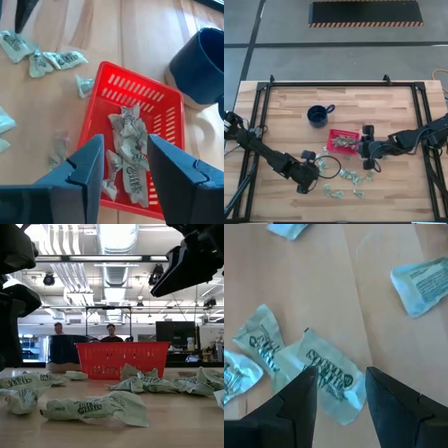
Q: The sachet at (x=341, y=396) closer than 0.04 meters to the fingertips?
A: Yes.
